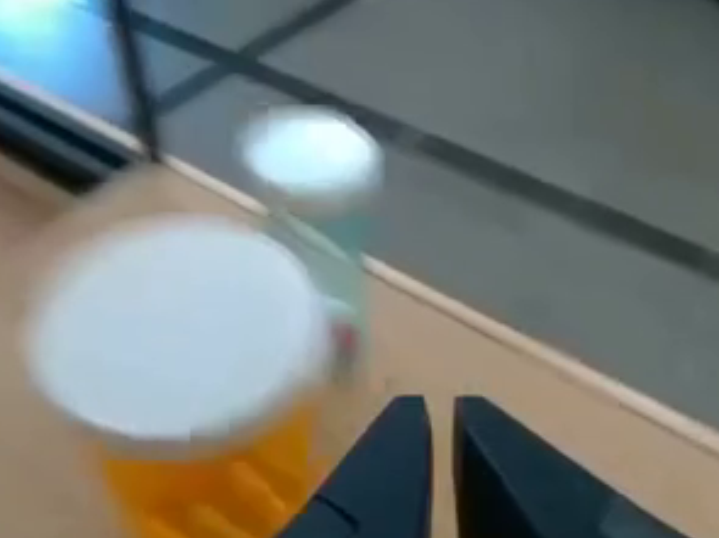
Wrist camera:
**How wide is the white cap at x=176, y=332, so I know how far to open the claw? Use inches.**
1.7 in

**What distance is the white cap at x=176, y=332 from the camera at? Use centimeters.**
12.3 cm

